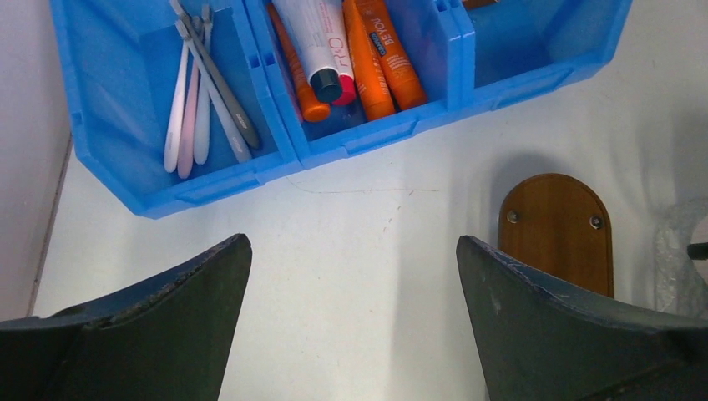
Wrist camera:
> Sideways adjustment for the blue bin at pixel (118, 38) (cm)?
24.5cm to the left
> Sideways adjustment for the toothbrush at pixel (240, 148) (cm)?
11.6cm to the left
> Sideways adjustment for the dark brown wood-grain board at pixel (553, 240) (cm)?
18.3cm to the right
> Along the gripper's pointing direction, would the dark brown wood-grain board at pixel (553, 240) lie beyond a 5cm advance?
yep
